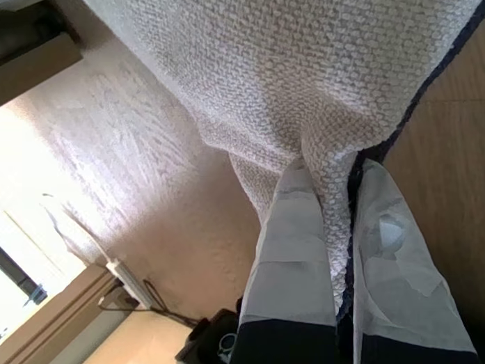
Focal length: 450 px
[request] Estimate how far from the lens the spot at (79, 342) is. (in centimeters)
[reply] Around 151 cm.
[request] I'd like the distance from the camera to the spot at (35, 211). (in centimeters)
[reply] Around 182 cm.
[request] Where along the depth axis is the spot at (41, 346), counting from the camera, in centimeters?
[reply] Around 146 cm.
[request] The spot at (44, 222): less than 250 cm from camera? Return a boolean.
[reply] True
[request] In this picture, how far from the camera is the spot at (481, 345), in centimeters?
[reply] Around 51 cm.
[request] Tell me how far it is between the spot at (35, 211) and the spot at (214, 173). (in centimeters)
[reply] Around 134 cm.
